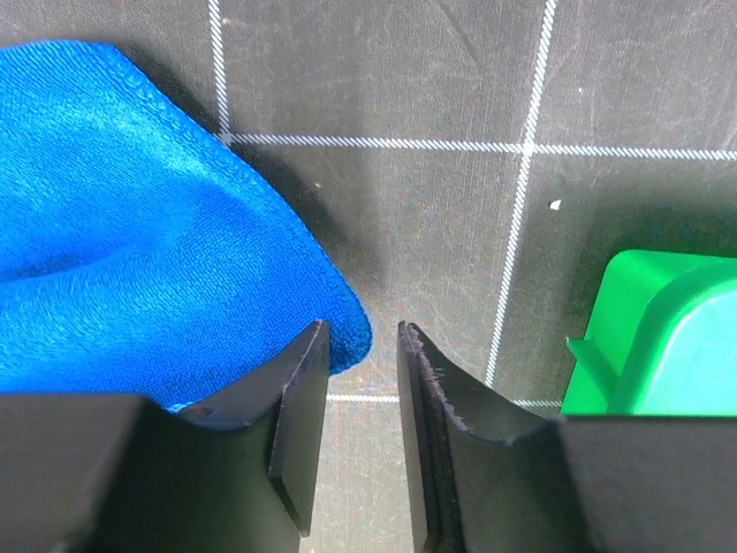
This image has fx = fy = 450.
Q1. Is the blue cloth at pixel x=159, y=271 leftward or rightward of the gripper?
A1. left

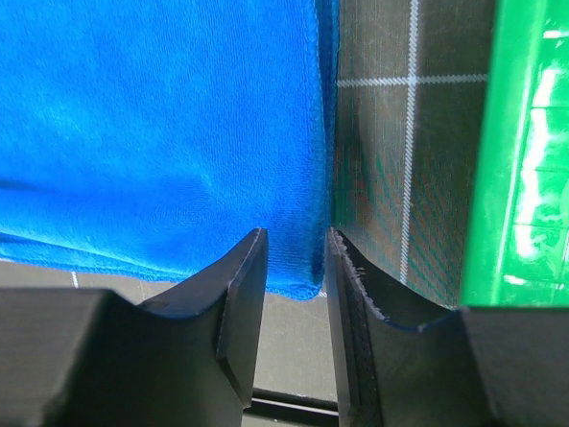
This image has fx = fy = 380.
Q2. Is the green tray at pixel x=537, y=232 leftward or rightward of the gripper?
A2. right

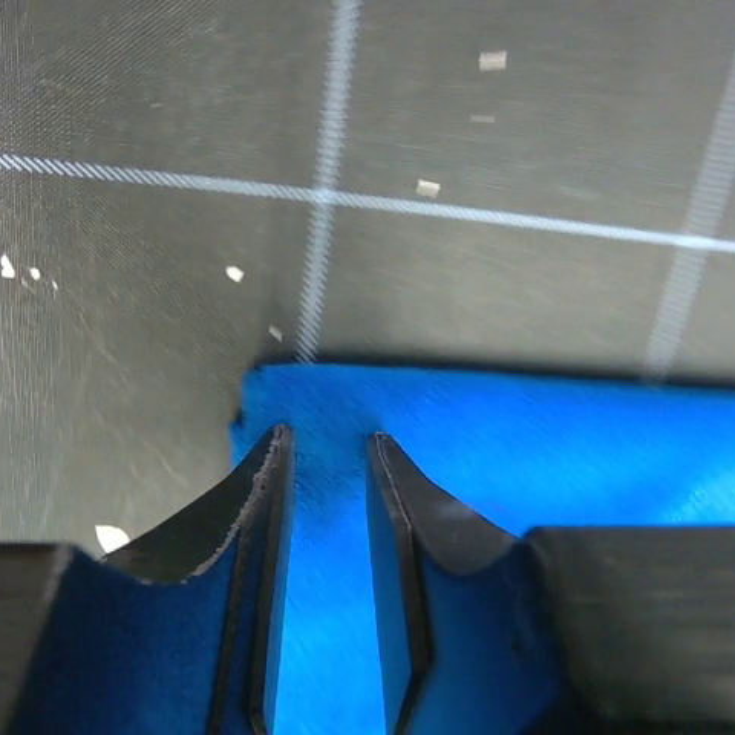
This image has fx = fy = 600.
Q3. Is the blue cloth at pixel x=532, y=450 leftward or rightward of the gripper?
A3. right

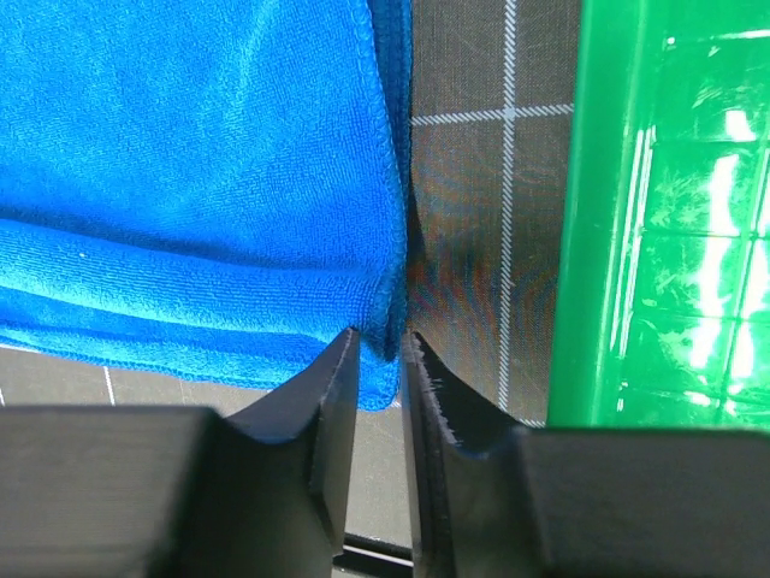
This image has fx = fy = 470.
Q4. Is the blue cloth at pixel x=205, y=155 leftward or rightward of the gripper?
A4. left

